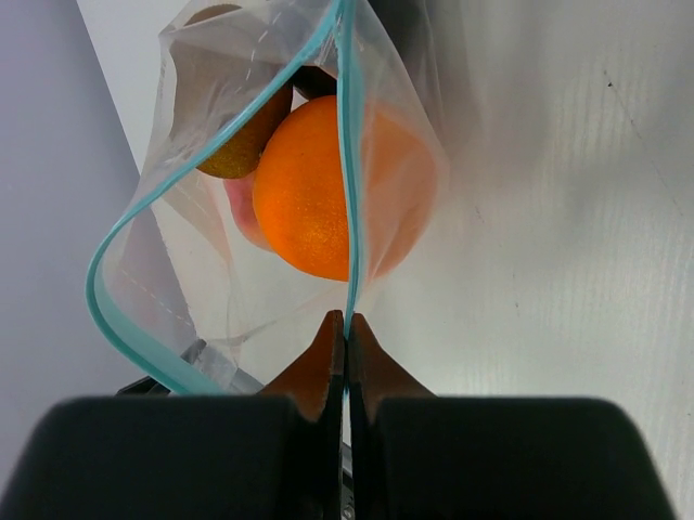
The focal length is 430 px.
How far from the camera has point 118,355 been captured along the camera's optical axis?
0.64 meters

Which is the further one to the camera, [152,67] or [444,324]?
[152,67]

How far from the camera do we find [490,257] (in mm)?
212

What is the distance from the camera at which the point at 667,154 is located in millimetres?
142

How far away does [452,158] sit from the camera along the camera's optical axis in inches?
8.06

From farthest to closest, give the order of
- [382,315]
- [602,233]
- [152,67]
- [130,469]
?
[152,67] → [382,315] → [602,233] → [130,469]

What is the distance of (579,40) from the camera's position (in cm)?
14.8

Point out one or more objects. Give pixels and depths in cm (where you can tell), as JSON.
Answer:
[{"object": "zipper", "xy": [346, 163]}, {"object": "brown fruit", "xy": [244, 141], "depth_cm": 16.9}]

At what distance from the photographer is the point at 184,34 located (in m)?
0.18

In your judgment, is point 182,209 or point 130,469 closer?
point 130,469

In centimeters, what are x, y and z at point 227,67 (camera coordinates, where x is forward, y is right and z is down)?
(17.1, -5.0, -8.0)

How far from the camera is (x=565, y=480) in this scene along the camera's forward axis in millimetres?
30

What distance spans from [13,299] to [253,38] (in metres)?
0.56

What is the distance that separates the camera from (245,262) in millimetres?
435

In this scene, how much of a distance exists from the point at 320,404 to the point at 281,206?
100 millimetres

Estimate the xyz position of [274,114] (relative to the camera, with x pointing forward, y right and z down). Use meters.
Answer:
(0.170, -0.031, -0.061)

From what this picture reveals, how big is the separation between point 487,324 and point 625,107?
0.405 ft

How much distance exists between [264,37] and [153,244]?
523mm
